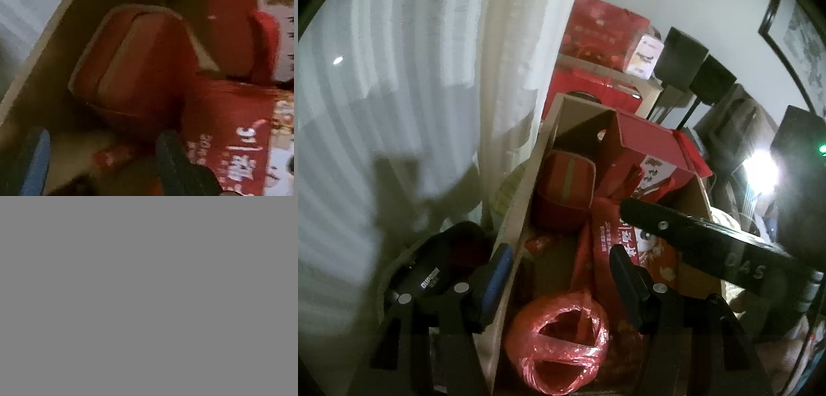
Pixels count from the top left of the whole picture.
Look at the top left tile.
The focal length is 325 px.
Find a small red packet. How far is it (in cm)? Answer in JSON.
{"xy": [120, 155], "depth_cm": 25.4}
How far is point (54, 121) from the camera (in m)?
0.224
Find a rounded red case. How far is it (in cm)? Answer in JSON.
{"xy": [131, 65], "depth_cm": 20.8}
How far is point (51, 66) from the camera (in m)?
0.215
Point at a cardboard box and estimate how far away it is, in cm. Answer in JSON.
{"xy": [57, 39], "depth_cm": 21.5}
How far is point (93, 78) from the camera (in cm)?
21.7
